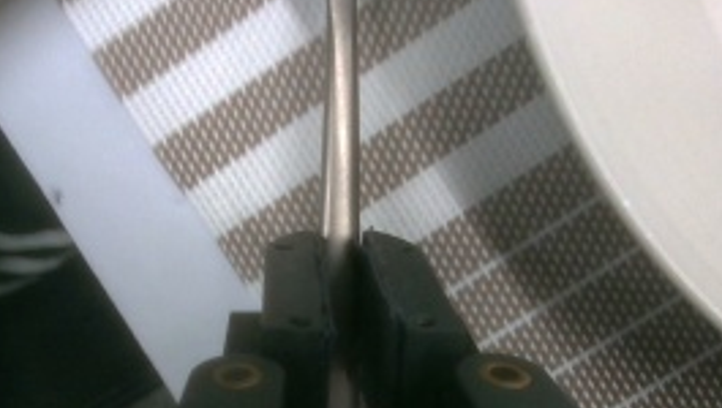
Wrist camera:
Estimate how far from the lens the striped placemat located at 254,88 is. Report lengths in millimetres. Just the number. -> 116
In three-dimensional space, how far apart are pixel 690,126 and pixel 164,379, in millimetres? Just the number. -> 103
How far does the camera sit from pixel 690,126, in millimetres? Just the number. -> 97
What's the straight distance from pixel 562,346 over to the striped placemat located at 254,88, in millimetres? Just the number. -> 81
